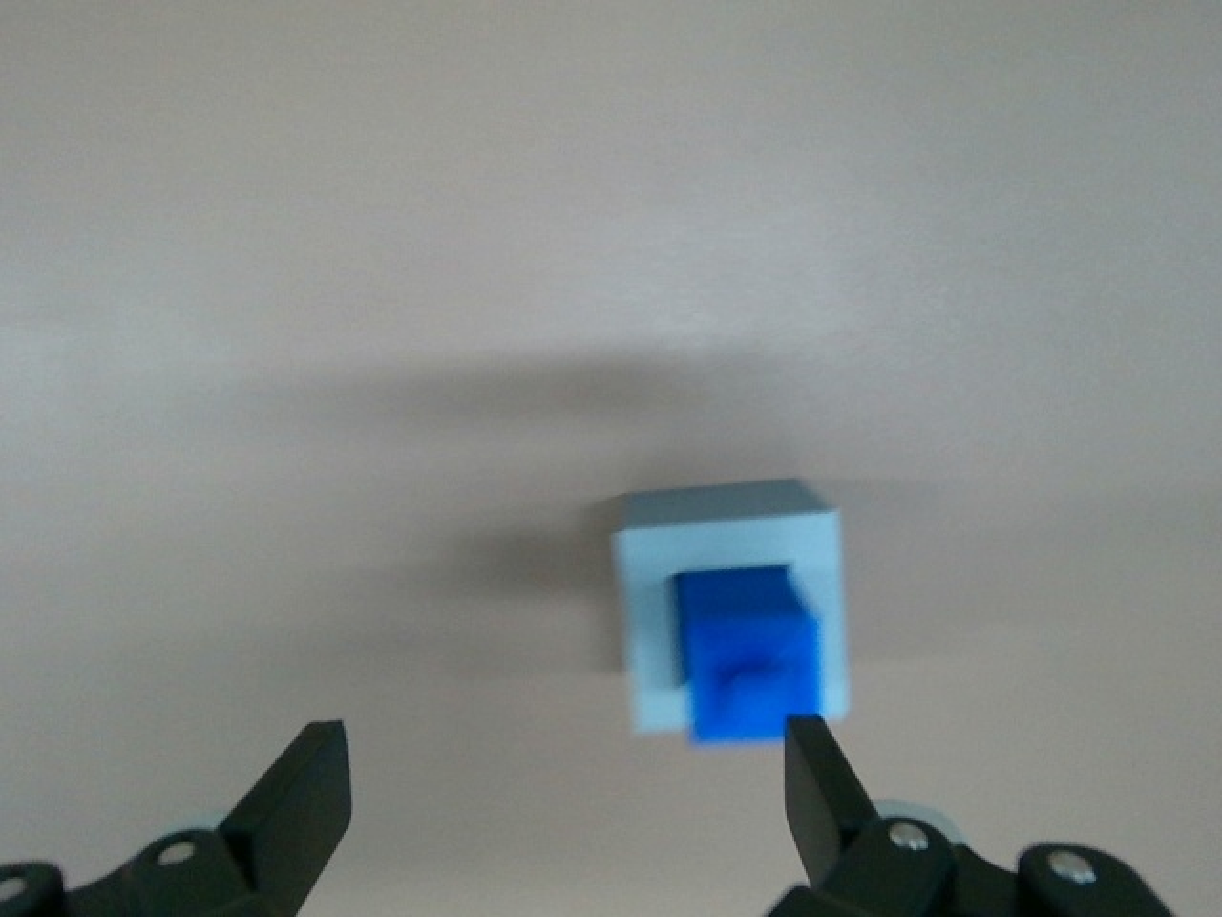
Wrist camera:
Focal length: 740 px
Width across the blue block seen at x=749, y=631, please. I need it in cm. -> Side to side, the width of the blue block seen at x=749, y=631 is about 4.7 centimetres.
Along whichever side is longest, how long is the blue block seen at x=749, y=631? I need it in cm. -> The estimated length of the blue block seen at x=749, y=631 is 6.7 centimetres.
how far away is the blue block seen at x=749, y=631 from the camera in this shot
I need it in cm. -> Measured from the camera, the blue block seen at x=749, y=631 is 26.0 centimetres away.
